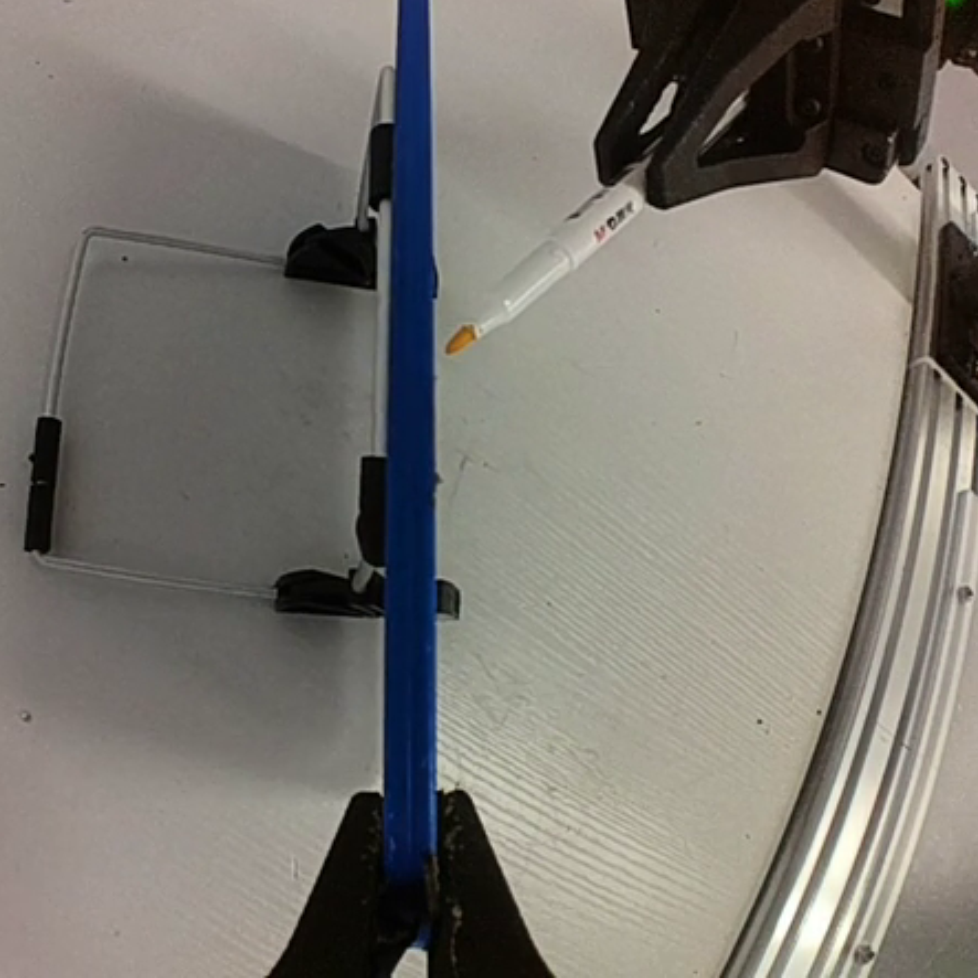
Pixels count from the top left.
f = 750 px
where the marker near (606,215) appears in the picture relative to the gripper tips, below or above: above
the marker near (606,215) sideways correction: right 43 millimetres
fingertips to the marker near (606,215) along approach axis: 111 millimetres
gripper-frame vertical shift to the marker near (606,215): up 61 millimetres
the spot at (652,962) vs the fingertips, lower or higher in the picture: lower
